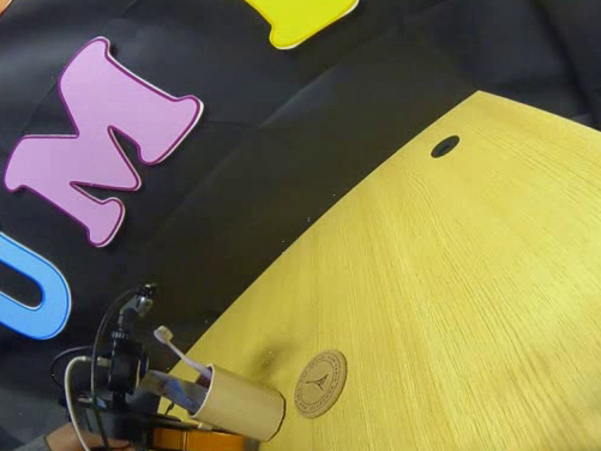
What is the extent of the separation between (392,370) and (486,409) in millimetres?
116

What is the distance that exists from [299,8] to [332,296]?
1.756 ft

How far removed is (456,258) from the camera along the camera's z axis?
1.204 feet

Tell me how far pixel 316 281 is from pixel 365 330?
20.1 cm

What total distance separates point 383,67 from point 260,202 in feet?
1.183

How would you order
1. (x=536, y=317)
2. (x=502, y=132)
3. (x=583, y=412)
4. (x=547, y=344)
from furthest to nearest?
(x=502, y=132) > (x=536, y=317) > (x=547, y=344) > (x=583, y=412)

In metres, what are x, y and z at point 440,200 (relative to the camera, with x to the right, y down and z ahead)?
(0.178, -0.040, 0.475)

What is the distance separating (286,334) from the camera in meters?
0.550

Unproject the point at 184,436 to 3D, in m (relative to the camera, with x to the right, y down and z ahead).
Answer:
(-0.143, 0.244, 0.351)

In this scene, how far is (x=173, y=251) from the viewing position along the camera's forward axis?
2.541 ft

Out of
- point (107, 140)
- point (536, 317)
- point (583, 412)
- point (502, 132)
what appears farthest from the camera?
point (107, 140)

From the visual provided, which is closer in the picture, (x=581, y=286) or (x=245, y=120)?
(x=581, y=286)

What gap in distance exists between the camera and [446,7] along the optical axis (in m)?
0.550

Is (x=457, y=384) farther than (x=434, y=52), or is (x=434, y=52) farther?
(x=434, y=52)

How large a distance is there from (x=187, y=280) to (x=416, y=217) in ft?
1.750

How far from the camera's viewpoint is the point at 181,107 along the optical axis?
2.085ft

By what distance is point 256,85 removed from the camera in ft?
2.079

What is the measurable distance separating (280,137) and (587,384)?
2.078ft

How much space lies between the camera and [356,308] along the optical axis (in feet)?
1.472

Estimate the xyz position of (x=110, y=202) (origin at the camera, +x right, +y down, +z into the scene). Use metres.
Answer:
(-0.374, -0.068, 0.695)

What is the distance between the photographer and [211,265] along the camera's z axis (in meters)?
0.810

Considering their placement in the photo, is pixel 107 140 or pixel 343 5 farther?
pixel 107 140

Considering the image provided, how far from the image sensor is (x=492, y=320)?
10.62 inches
